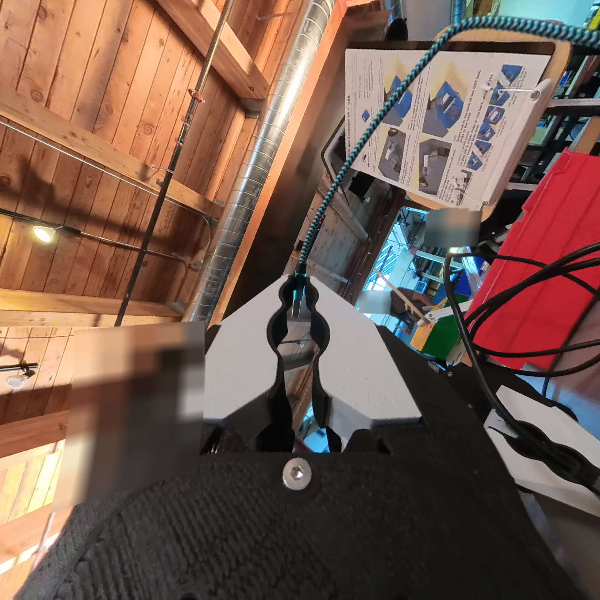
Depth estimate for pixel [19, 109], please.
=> Approx. 138.4 cm.
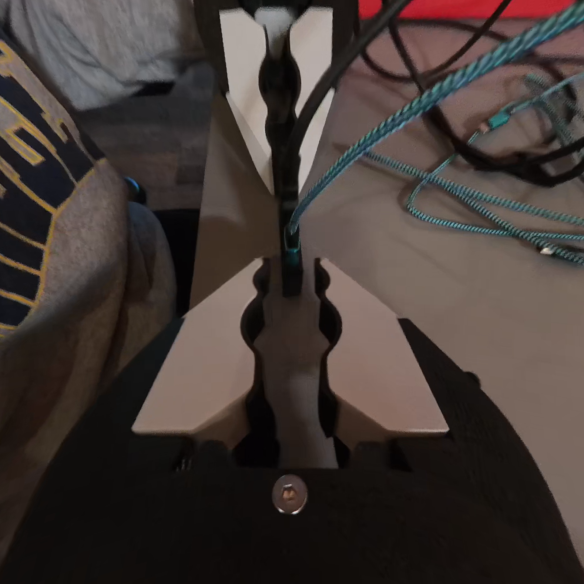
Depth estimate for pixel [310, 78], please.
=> Approx. 17.4 cm.
